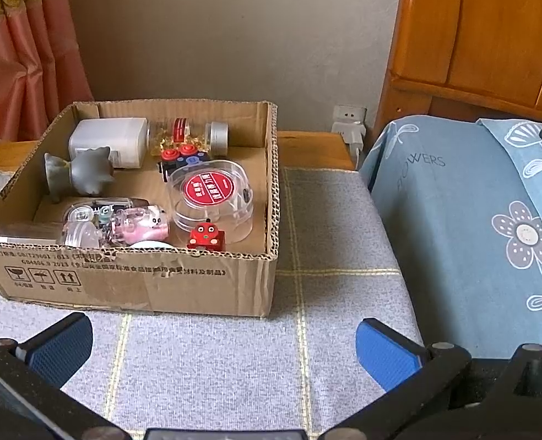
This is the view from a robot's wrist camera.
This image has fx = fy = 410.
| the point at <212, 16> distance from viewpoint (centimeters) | 88.1 |
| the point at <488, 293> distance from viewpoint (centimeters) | 50.8 |
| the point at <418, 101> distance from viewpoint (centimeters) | 81.1 |
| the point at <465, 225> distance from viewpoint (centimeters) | 60.1 |
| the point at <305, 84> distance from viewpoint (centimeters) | 100.6 |
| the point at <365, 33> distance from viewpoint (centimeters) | 90.6 |
